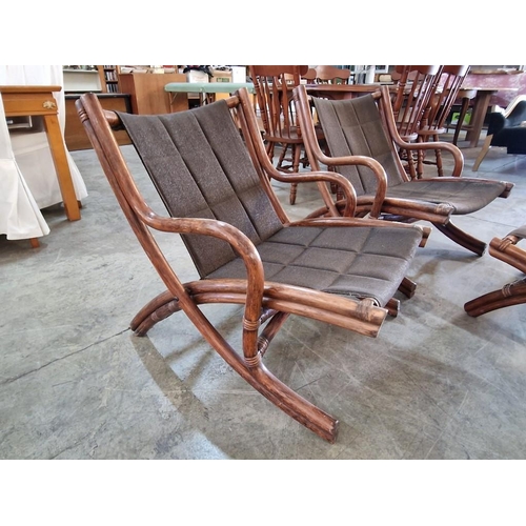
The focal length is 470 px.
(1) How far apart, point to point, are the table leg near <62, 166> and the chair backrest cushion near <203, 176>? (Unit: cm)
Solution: Around 112.3 cm, point to point.
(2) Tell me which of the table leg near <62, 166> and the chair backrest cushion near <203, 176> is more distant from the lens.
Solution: It would be the table leg.
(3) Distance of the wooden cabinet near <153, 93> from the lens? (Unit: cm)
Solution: Somewhere near 491.4 cm.
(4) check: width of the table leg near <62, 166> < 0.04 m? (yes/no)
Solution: no
